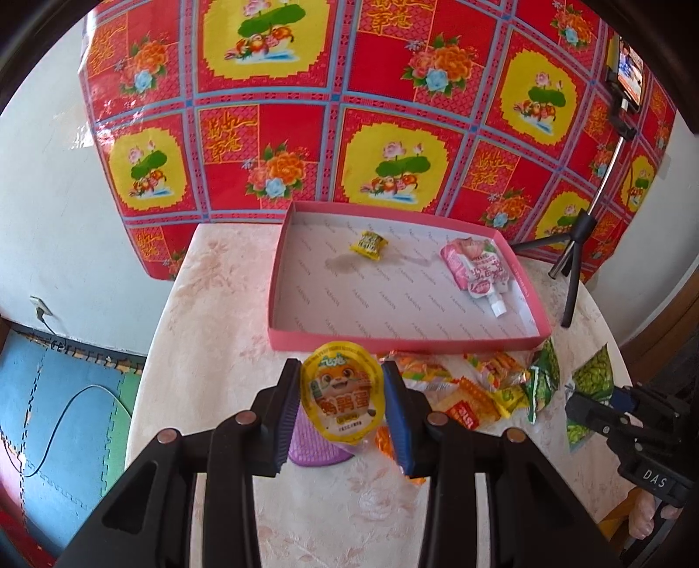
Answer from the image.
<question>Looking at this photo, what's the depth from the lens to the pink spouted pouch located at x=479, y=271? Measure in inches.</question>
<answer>10.1 inches.</answer>
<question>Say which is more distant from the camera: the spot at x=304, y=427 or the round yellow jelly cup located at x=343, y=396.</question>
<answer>Looks like the spot at x=304, y=427.</answer>
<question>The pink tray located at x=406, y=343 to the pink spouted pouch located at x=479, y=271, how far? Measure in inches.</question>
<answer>approx 5.2 inches</answer>
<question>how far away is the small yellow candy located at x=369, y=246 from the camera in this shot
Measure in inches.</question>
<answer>Roughly 10.8 inches.</answer>
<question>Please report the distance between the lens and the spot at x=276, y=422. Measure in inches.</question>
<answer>3.0 inches, roughly.</answer>
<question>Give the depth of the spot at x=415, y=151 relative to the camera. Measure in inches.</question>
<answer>That's 9.6 inches.</answer>
